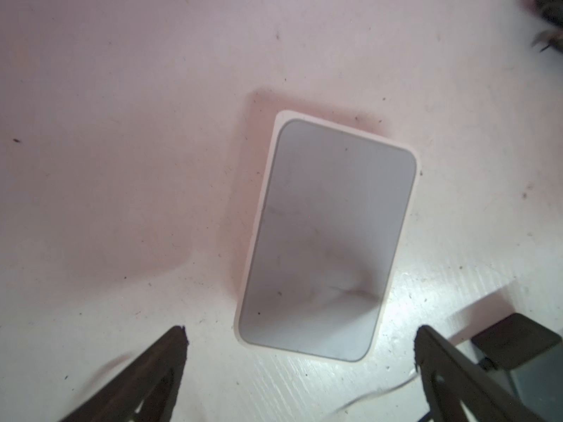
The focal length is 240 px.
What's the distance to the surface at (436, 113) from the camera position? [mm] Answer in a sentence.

The distance from the camera to the surface at (436, 113) comes out to 118 mm.

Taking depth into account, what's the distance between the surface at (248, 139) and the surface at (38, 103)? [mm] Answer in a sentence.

A string stretched from the surface at (248, 139) to the surface at (38, 103) would measure 100 mm.

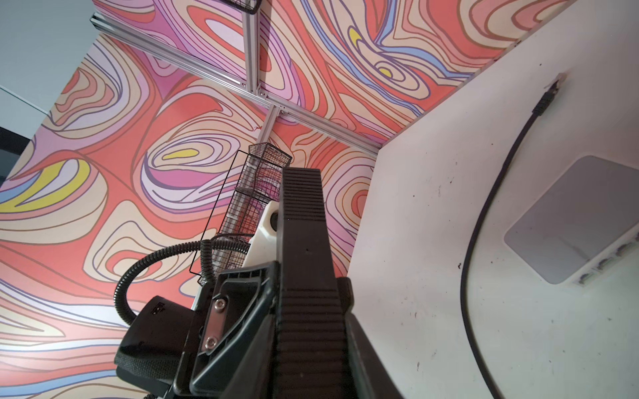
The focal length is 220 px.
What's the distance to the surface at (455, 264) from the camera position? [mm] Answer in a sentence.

The distance from the camera to the surface at (455, 264) comes out to 317 mm.

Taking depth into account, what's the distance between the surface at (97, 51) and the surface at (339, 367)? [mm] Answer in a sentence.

A string stretched from the surface at (97, 51) to the surface at (339, 367) would measure 989 mm.

